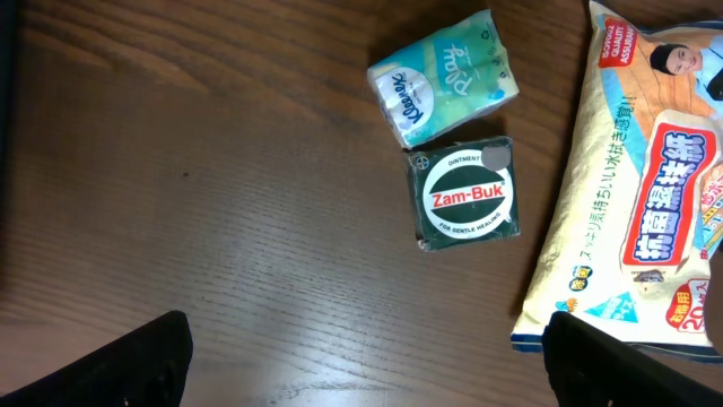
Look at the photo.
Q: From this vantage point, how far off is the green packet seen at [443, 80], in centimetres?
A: 20.3 cm
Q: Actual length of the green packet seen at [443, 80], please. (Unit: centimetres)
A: 7.6 cm
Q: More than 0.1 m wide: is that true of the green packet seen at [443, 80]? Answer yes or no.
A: no
